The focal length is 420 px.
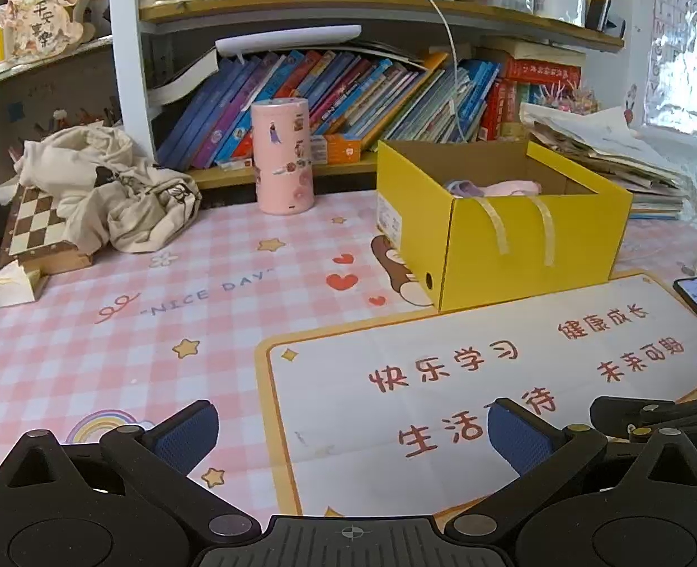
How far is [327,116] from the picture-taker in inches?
27.44

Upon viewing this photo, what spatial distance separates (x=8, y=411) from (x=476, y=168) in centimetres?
63.5

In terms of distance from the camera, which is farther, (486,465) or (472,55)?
(472,55)

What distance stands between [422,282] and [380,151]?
0.187m

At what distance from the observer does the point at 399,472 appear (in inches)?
10.15

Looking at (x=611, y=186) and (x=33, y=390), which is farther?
(x=611, y=186)

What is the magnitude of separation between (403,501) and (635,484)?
20.7 centimetres

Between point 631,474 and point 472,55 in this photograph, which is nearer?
point 631,474

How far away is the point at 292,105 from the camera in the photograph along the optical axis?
529 mm

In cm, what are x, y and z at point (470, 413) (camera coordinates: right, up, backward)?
(9.3, -9.9, -29.8)

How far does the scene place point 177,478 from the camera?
0.070 meters

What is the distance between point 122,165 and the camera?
51.7 cm

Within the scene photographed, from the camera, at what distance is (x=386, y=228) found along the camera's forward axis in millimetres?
536

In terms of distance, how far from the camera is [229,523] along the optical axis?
0.194 ft

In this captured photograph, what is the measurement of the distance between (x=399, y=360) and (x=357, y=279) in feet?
0.436

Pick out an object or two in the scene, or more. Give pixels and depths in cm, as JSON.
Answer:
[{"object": "open yellow cardboard box", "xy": [521, 246], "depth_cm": 37.9}, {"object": "crumpled cloth bag", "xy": [113, 190], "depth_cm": 49.8}, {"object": "pink cylinder", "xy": [282, 157], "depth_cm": 56.0}, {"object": "white mat", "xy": [465, 364], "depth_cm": 34.4}, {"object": "chessboard", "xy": [37, 229], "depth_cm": 46.5}]

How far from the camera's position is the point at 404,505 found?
23.6 cm

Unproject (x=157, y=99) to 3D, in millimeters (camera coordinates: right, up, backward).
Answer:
(-301, 293, -566)
